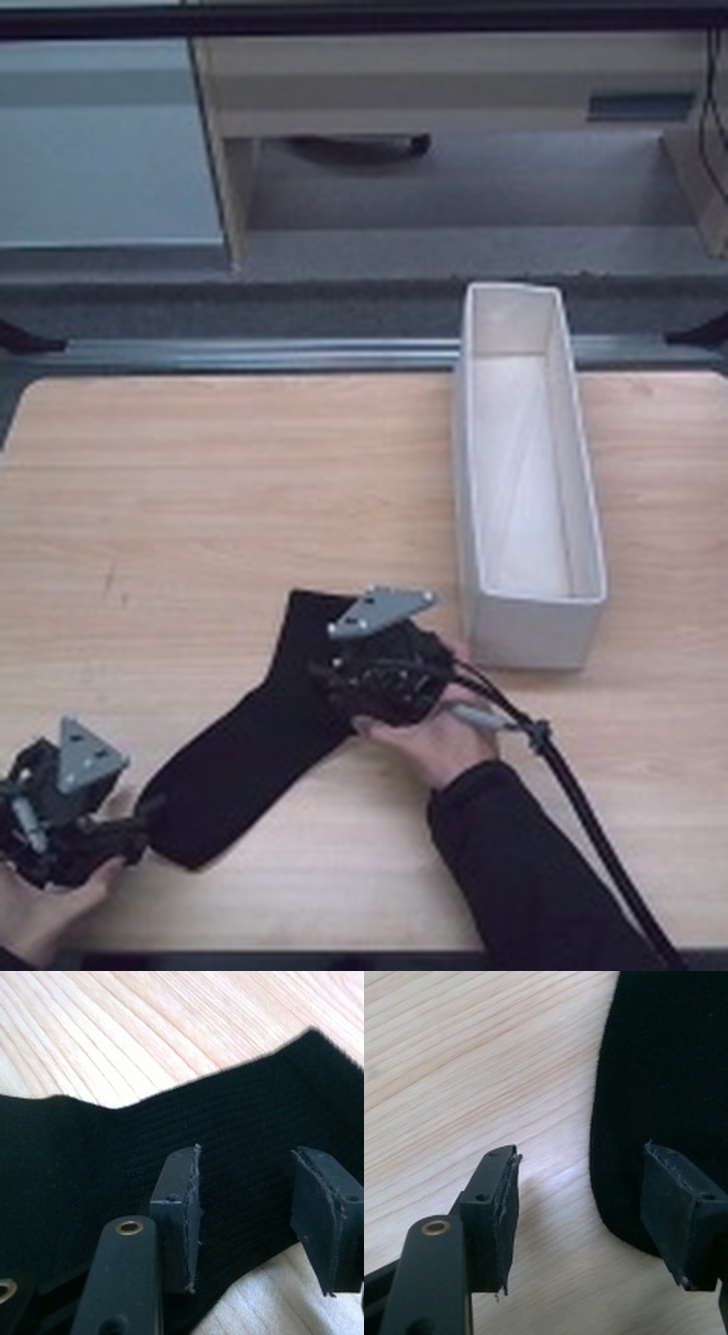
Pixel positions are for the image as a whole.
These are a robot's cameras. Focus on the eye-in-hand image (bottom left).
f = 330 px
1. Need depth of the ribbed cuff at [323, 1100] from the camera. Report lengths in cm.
roughly 13 cm
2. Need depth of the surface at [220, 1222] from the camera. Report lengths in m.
roughly 0.09 m
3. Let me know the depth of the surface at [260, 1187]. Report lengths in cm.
roughly 10 cm
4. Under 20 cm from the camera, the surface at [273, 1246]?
yep
